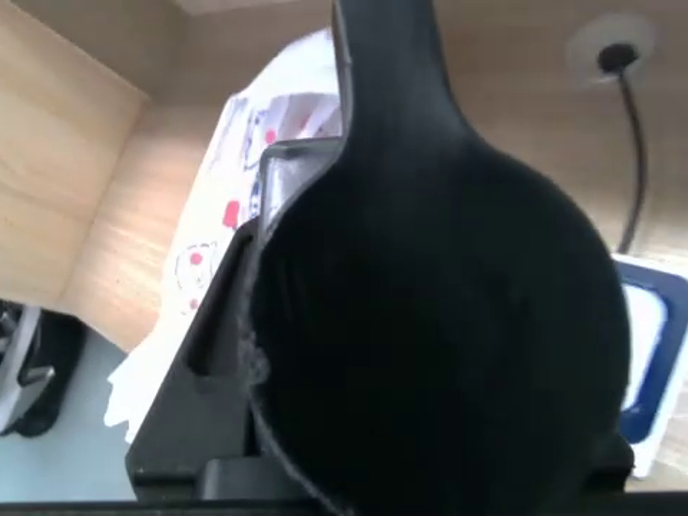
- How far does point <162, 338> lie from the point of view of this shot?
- 38.3 centimetres
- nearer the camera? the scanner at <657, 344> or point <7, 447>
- The scanner at <657, 344>
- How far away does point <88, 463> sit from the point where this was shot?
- 153.7 centimetres
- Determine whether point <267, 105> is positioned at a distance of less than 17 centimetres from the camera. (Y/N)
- N
